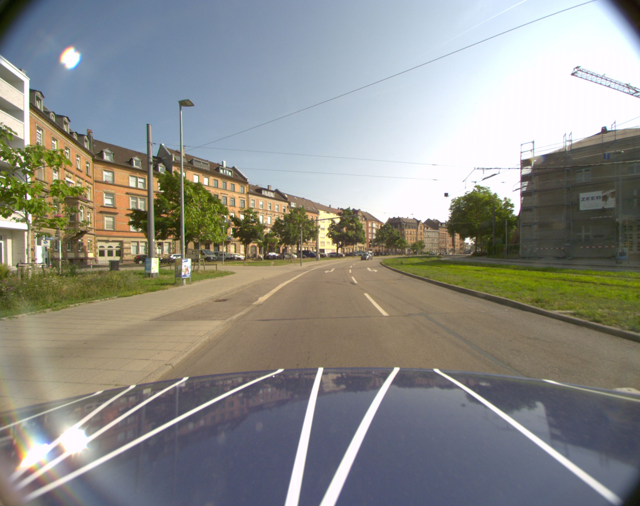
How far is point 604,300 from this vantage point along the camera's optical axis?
6.37m

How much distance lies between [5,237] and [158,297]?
26643mm

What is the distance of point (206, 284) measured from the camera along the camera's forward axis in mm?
11726

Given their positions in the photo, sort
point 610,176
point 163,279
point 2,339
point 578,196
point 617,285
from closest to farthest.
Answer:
point 2,339 → point 617,285 → point 163,279 → point 610,176 → point 578,196

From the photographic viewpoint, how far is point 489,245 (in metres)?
40.4

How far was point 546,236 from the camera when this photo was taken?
2785 centimetres

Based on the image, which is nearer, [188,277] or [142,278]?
[188,277]

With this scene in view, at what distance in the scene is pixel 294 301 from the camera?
797 centimetres

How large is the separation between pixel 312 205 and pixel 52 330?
7366 centimetres

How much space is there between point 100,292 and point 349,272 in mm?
14751

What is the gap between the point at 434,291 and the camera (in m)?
9.26

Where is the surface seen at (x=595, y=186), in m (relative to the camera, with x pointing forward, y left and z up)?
(25.02, -30.54, 7.68)

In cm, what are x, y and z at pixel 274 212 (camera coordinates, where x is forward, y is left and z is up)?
(6036, 1263, 1141)

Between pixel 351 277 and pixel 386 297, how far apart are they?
6.91m

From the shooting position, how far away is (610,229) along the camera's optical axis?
933 inches

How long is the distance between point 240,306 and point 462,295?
7.79m

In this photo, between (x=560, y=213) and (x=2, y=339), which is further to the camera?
(x=560, y=213)

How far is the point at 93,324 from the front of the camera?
5190 mm

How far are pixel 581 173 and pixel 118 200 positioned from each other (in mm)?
63206

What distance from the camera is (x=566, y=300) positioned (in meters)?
6.67

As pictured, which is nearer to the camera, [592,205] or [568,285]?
[568,285]

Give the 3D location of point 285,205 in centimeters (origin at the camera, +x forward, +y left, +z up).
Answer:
(6350, 1020, 1422)

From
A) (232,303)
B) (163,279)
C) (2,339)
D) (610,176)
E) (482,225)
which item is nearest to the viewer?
(2,339)
